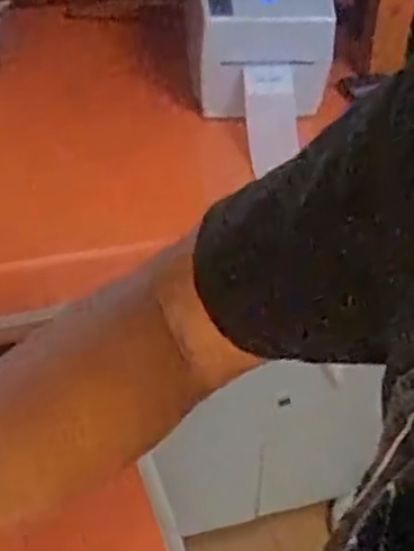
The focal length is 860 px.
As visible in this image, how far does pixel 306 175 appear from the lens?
124.1cm

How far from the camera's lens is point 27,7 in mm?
1311

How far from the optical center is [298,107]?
1.16m

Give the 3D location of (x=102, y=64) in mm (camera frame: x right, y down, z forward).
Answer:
(-171, -346, 1411)

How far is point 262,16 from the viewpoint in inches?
43.44

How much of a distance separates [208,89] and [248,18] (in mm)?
102

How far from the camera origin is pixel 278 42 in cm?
111.0

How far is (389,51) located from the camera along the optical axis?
48.83 inches

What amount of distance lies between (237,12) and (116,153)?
47.3 cm

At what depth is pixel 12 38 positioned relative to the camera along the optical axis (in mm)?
1246

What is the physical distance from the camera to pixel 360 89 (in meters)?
1.24

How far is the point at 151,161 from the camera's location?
1564 mm

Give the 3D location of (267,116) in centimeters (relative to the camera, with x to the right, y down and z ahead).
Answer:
(7.9, -21.1, 114.3)

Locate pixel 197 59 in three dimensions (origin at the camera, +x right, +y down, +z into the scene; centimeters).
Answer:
(-1.3, -27.8, 110.8)

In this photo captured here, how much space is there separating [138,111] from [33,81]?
0.787 ft

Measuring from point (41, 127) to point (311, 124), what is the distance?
0.45 meters
